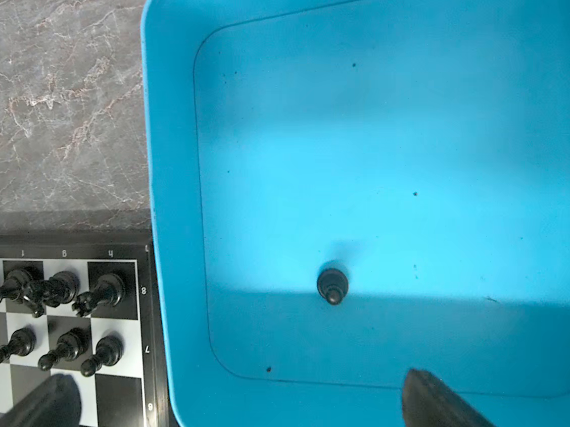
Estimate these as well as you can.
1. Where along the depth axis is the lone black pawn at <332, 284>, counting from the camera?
About 16.4 centimetres.
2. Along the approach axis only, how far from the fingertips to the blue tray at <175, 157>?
About 9.1 centimetres.
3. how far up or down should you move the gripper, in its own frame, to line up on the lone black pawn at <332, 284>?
Down 2.2 centimetres.
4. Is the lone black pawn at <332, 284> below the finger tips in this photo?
No.
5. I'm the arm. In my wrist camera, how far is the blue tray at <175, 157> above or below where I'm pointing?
Up 3.0 centimetres.
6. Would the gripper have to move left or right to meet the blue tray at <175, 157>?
Left.
